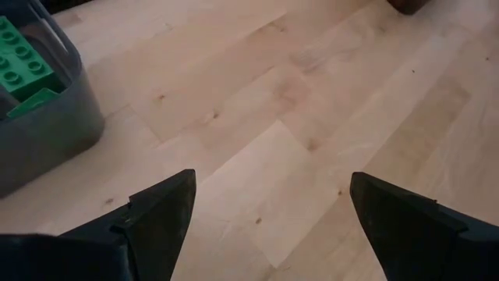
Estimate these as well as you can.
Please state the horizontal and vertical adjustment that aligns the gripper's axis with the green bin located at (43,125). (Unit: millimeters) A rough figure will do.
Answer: The move is 128mm to the left and 17mm up.
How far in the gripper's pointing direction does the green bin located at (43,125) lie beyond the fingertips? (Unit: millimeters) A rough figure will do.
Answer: 39mm.
